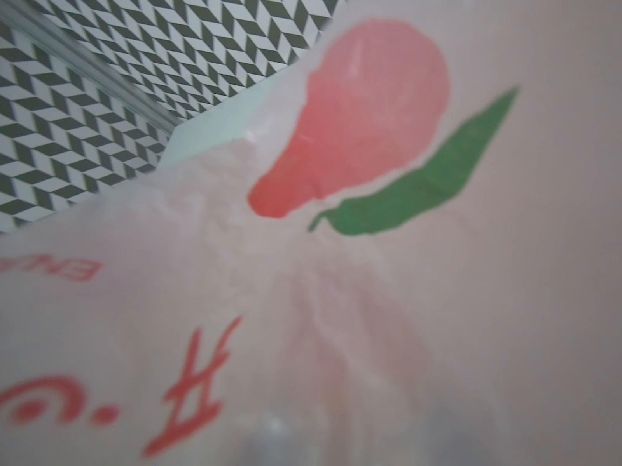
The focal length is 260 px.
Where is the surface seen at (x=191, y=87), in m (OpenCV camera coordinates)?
(-0.204, -0.237, 0.480)

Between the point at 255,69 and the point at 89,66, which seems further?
the point at 89,66

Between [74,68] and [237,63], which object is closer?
[237,63]

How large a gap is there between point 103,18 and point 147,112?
0.160 metres

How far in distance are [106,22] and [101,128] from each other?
20.0 cm

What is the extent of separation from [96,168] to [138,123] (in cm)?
12.6

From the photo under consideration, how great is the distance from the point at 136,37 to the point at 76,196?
292mm

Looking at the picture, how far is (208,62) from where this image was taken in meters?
0.426

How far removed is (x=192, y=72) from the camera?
1.489ft

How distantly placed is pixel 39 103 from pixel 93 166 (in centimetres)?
10.7

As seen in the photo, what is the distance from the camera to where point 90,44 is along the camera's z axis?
1.497 feet

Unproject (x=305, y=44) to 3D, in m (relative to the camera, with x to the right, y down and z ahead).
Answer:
(-0.004, -0.236, 0.352)

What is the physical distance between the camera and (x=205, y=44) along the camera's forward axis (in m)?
0.399

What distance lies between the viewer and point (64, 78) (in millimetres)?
503

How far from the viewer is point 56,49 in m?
0.474

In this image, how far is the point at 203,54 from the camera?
0.415 m

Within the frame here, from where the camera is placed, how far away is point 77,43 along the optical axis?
1.513ft

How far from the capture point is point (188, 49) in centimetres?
41.7

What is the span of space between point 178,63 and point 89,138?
24.0 cm

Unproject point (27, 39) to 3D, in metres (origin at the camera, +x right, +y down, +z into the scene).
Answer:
(-0.438, -0.282, 0.462)
